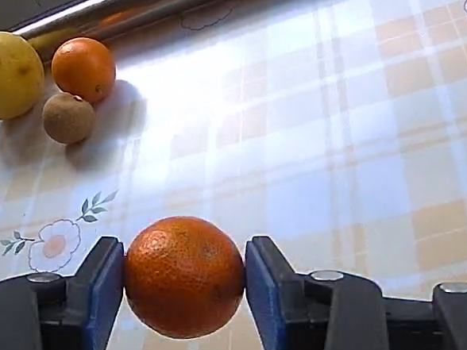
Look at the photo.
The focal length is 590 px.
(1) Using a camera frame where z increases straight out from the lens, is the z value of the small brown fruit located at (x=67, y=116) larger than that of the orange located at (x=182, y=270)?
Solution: yes
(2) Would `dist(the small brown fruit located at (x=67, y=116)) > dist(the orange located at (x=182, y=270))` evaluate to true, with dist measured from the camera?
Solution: yes
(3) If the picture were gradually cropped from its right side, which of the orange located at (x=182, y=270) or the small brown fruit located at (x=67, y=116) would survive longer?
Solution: the small brown fruit
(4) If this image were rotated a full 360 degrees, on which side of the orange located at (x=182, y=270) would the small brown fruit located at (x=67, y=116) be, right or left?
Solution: left
